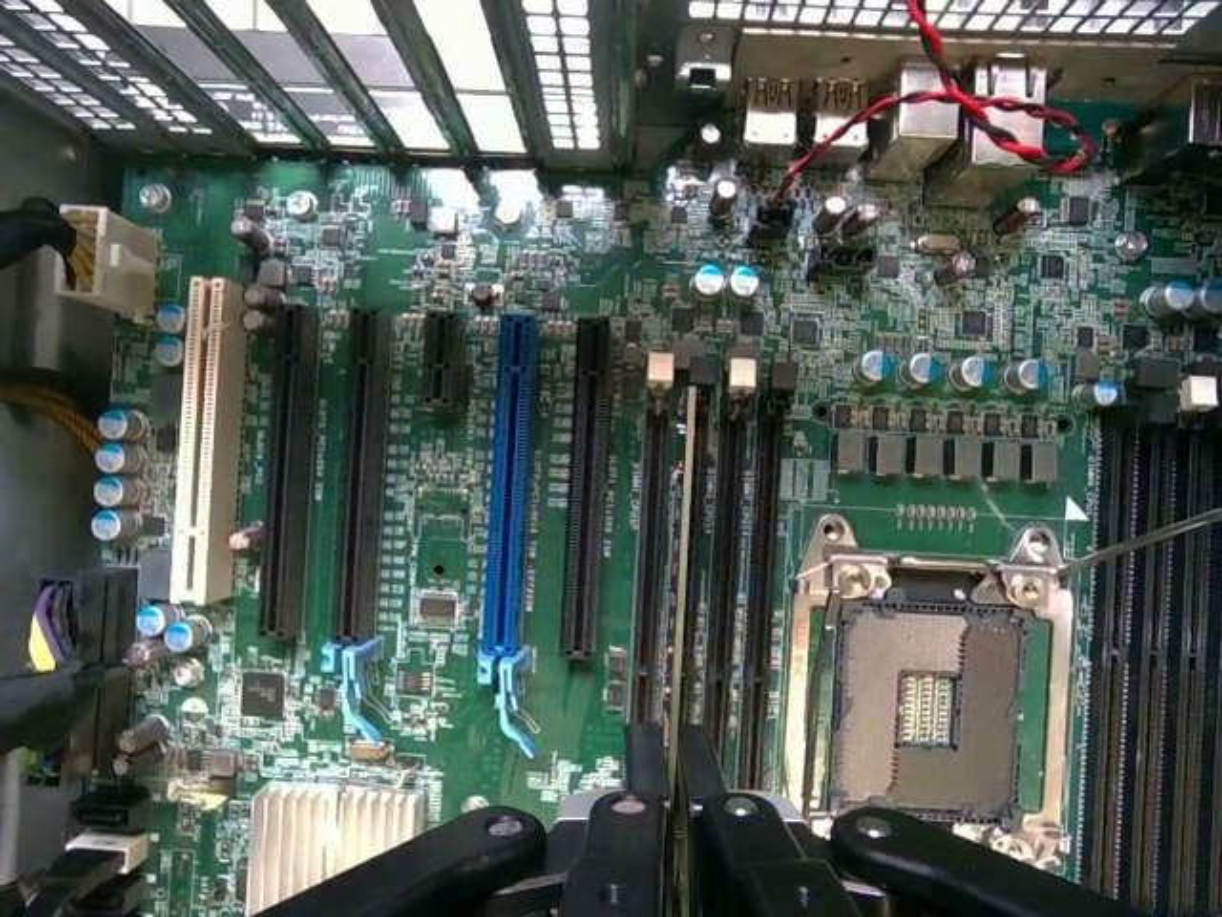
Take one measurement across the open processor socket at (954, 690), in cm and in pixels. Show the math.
Physical size ≈ 7.6 cm
Edges: (792, 682), (1070, 697)
Size in the image = sqrt((1070 - 792)^2 + (697 - 682)^2) = 278 px
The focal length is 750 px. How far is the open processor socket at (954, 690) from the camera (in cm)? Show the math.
Distance = focal length * physical size / size in the image = 750 * 7.6 / 278 = 20.5 cm
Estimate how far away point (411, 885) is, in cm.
8.0
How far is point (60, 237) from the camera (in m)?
0.165
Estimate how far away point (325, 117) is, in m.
0.189
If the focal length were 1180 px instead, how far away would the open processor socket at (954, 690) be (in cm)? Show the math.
Distance = focal length * physical size / size in the image = 1180 * 7.6 / 278 = 32.3 cm
